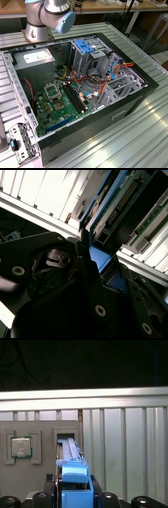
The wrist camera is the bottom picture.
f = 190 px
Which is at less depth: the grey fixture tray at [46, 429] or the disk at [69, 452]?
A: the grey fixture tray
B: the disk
B
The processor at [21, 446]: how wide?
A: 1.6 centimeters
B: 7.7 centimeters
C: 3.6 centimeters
C
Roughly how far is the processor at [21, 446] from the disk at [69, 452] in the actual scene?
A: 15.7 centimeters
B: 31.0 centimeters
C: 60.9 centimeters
A
